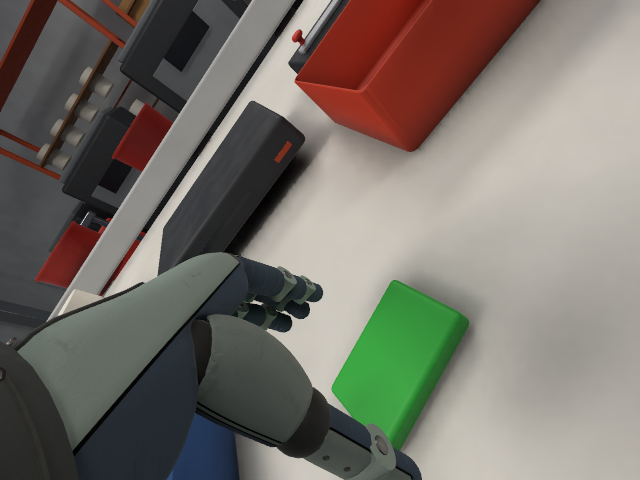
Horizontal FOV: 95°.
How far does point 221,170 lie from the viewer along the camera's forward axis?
1.460 ft

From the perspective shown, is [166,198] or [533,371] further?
[166,198]

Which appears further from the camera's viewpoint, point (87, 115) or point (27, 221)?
point (27, 221)

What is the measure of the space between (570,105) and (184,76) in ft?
15.656

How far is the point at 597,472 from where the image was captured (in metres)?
0.118

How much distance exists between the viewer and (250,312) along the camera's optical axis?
165mm

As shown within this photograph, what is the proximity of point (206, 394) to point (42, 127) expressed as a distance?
769.5 centimetres

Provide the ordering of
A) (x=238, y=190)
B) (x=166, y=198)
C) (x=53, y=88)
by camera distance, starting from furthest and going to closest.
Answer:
(x=53, y=88)
(x=166, y=198)
(x=238, y=190)

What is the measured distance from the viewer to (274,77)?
78.6cm

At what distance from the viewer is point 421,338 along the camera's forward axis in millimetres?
173

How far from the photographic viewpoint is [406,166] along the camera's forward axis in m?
0.274

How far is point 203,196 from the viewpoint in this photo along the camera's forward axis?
453 mm

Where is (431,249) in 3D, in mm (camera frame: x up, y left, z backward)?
(-7, -82, -216)

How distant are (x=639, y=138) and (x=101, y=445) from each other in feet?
0.810

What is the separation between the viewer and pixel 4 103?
466.8 cm

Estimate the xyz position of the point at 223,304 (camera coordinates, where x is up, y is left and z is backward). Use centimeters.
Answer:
(-2.0, 3.0, -9.2)

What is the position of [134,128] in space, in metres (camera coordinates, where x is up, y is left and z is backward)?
(0.413, 0.687, -1.093)

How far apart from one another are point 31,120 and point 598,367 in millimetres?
7785

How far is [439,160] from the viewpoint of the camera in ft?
0.815

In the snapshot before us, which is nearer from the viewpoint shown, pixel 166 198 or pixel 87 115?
pixel 166 198

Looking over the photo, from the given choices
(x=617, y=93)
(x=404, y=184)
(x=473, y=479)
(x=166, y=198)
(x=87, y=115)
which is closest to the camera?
(x=473, y=479)

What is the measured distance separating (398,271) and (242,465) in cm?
21.4
